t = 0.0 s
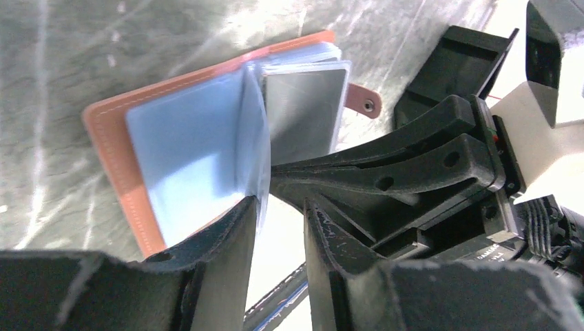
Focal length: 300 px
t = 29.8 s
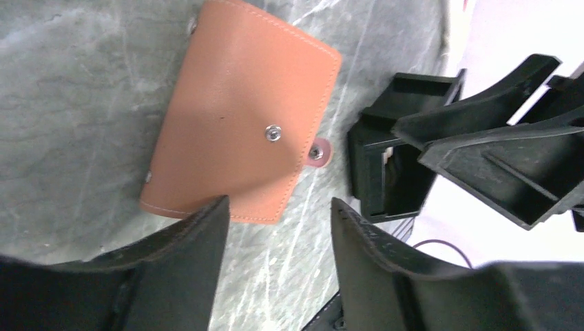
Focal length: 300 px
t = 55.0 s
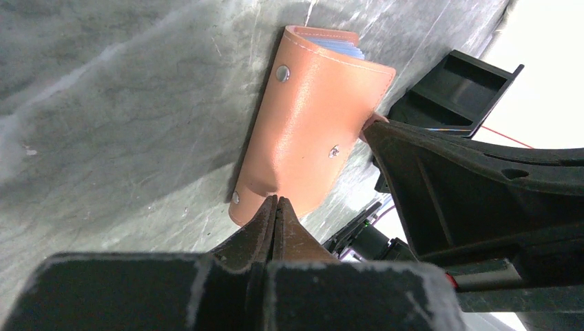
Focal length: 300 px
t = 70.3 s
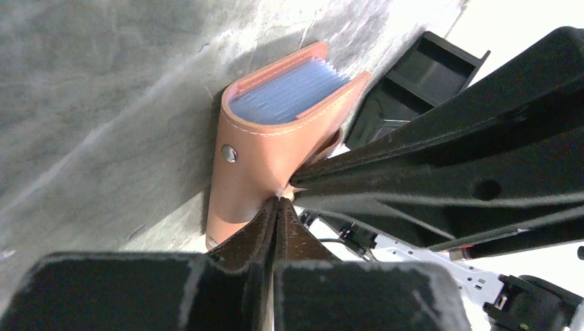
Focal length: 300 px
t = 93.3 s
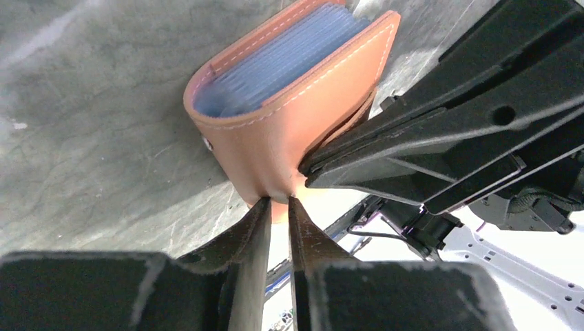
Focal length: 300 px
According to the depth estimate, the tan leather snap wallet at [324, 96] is 10.0 centimeters from the camera.
